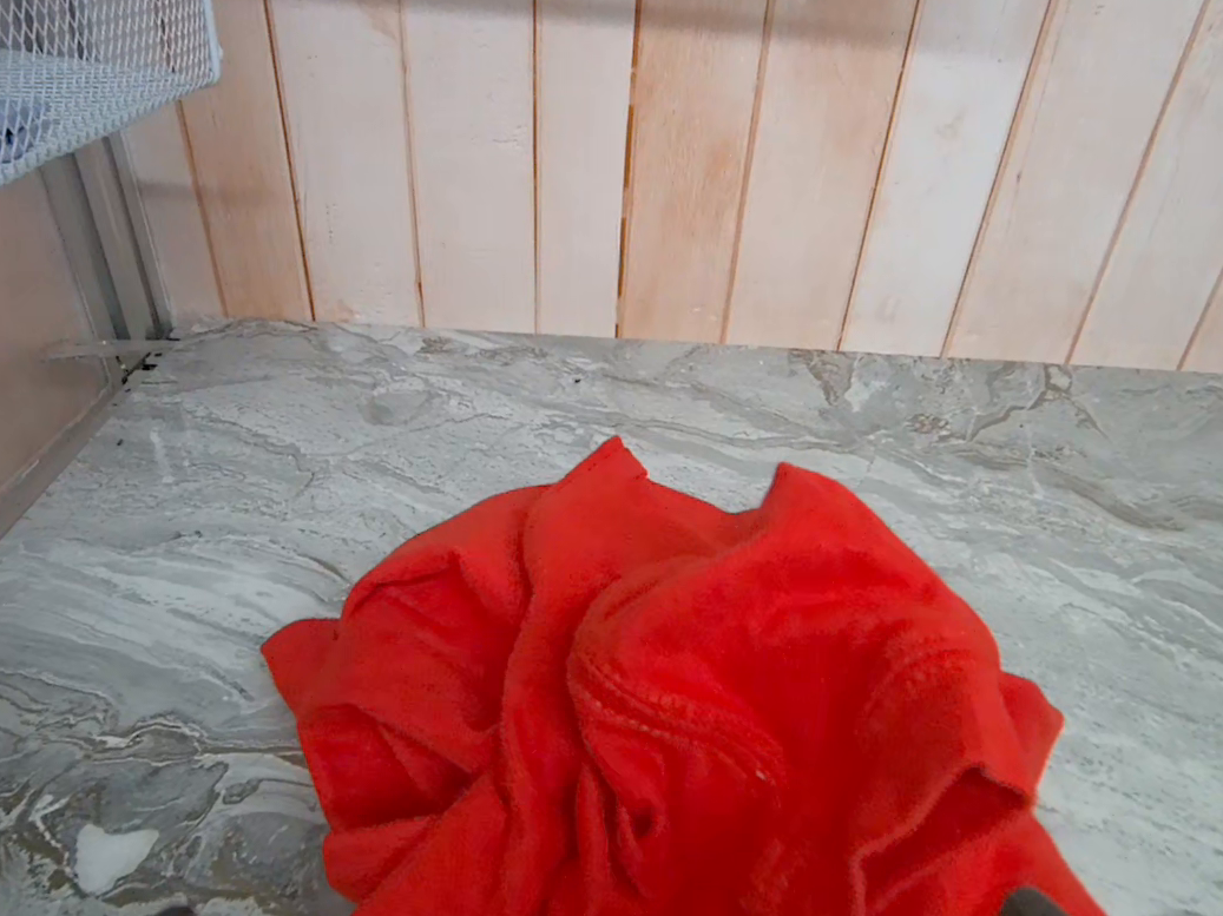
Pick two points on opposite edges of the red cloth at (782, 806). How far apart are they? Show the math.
Physical size ~ 14.1 cm
Endpoints: (327, 866), (1039, 773)
Size in the image = sqrt((1039 - 327)**2 + (866 - 773)**2) = 718 px
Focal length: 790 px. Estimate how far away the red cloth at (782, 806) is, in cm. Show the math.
Depth = focal length * physical size / size in the image = 790 * 14.1 / 718 = 15.5 cm
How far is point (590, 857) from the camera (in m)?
0.158
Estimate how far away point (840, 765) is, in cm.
14.2
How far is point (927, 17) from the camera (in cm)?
39.5
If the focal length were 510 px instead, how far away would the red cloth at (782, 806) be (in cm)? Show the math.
Depth = focal length * physical size / size in the image = 510 * 14.1 / 718 = 10.0 cm
